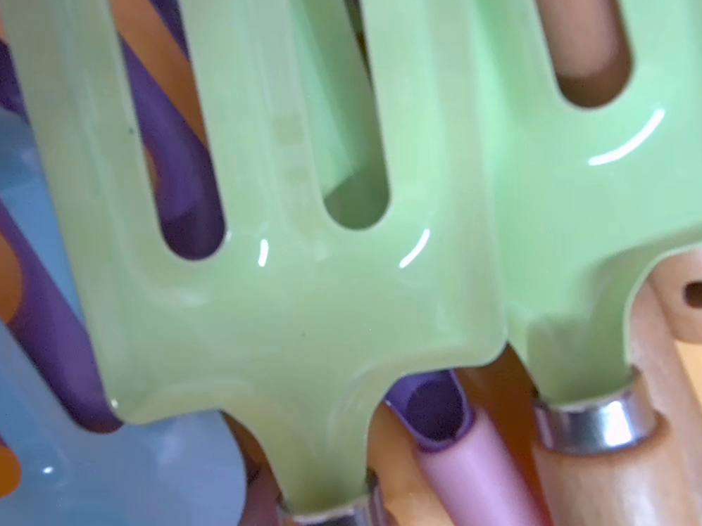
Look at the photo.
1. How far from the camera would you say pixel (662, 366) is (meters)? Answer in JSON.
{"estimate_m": 0.086}
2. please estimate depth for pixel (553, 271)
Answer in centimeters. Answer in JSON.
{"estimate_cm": 7.6}
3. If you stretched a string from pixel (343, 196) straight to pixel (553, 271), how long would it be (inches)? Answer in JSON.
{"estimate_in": 1.4}
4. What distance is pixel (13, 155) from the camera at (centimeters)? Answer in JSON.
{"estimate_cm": 7.7}
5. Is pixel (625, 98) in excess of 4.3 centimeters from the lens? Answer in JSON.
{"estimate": true}
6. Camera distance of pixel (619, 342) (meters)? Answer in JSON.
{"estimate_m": 0.075}
